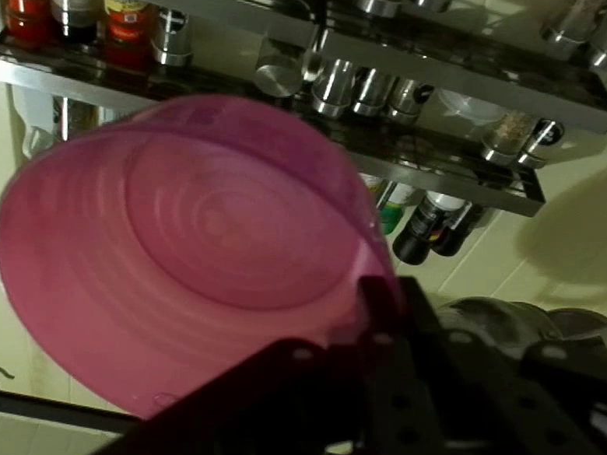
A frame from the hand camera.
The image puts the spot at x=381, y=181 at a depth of 69.9 cm.
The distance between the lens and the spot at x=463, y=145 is 71.1 cm.
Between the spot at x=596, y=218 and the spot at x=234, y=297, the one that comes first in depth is the spot at x=234, y=297.
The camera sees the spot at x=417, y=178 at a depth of 66.3 cm.
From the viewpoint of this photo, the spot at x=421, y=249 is 76.6 cm away.
